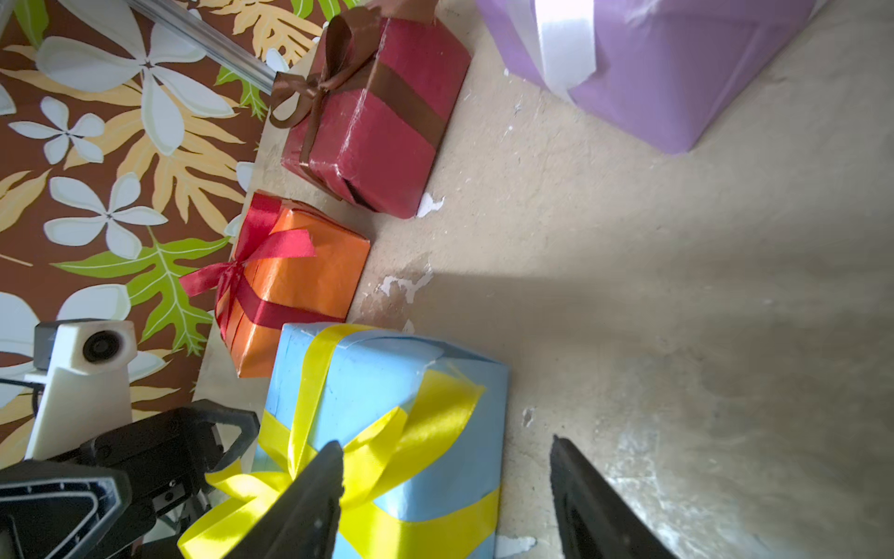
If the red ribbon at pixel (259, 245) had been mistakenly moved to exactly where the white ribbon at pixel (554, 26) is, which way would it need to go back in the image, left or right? Left.
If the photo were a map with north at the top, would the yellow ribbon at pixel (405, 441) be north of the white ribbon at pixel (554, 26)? No.
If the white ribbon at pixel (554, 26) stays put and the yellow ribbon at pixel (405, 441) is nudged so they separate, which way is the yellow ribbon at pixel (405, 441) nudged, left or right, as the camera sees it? Left.
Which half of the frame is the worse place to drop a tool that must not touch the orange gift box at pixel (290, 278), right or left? Left.
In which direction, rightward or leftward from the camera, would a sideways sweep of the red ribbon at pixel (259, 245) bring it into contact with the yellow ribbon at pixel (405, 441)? Rightward.
